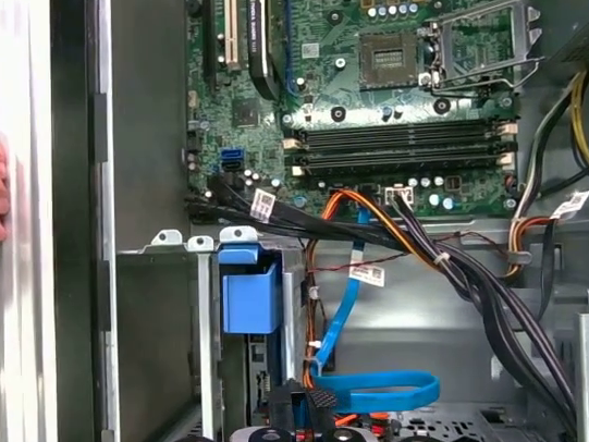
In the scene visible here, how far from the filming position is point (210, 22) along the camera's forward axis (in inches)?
13.48

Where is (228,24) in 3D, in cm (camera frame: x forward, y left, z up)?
(33.5, 5.1, 15.1)

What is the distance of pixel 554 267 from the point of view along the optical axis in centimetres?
24.9

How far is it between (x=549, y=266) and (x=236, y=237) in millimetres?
177

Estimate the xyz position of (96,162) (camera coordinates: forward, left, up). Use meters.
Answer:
(0.192, 0.090, 0.026)

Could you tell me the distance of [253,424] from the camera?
7.58 inches

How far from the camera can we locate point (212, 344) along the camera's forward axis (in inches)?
7.75

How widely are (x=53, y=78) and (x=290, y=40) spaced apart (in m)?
0.20

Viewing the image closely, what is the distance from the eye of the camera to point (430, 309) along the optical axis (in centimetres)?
33.4

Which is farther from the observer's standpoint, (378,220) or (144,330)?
(378,220)

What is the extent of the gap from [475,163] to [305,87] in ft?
0.45

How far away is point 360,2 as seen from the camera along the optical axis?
1.108ft

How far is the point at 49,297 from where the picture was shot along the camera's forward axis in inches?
14.88

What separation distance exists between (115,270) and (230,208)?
0.11 metres

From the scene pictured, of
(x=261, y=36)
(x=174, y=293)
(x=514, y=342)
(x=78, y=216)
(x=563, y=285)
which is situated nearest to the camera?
(x=78, y=216)

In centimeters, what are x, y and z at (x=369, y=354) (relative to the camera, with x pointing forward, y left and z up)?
(33.8, -5.9, -10.5)

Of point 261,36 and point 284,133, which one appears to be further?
point 284,133

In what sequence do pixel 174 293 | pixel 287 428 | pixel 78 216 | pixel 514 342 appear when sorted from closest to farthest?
pixel 287 428, pixel 78 216, pixel 514 342, pixel 174 293

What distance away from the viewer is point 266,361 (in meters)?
0.19

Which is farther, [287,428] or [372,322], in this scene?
[372,322]

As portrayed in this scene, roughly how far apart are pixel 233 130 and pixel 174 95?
5.1 cm

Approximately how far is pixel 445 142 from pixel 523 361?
0.541 ft

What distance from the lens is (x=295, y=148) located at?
0.32 metres
